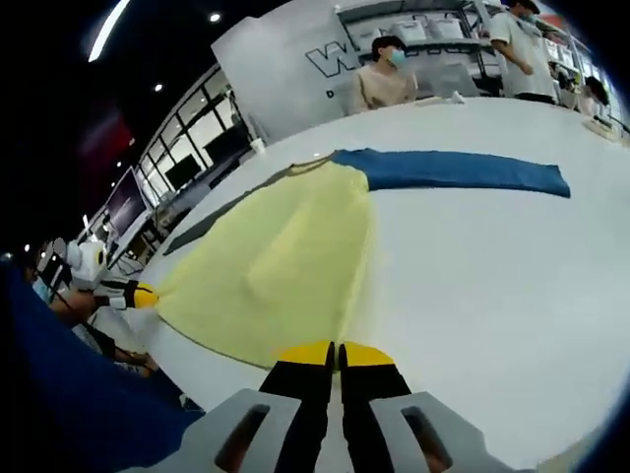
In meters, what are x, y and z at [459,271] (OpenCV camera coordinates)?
(0.119, 0.022, 0.161)

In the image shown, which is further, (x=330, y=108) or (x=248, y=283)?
(x=330, y=108)

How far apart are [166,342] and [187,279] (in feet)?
0.401

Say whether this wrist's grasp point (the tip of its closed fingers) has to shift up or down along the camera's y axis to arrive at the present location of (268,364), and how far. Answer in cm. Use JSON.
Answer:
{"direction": "down", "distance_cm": 4.5}

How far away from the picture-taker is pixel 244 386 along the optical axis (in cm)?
14.4

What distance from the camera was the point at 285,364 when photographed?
0.274 ft

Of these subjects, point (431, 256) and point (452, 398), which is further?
point (431, 256)

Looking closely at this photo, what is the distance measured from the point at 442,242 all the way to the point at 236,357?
0.237 meters

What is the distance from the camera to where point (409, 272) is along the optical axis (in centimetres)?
18.3

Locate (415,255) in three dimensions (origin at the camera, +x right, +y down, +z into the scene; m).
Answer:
(0.088, 0.009, 0.195)

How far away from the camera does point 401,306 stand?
0.160 m

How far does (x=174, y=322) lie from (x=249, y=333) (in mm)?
162

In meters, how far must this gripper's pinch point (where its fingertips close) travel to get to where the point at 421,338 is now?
0.060

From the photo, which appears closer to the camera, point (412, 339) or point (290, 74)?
point (412, 339)

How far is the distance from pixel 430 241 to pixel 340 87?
2751 mm

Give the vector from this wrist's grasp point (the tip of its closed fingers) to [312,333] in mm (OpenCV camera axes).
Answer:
(-23, 16, 34)

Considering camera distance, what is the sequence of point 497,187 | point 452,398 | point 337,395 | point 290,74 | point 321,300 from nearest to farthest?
point 452,398 < point 337,395 < point 321,300 < point 497,187 < point 290,74

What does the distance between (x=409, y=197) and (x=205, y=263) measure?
1.127 feet

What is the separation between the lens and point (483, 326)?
0.379 ft

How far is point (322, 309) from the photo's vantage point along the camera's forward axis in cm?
17.6

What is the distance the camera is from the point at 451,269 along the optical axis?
0.545 feet

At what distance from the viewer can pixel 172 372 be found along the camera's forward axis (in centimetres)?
17.2

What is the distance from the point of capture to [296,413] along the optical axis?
51 mm

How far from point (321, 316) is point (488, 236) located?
19.0 cm

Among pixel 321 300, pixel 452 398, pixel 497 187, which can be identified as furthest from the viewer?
pixel 497 187

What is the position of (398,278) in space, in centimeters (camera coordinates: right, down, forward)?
(6.5, 2.9, 18.3)

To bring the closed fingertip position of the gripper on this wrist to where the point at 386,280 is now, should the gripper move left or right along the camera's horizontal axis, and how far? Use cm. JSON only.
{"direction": "right", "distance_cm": 4.3}
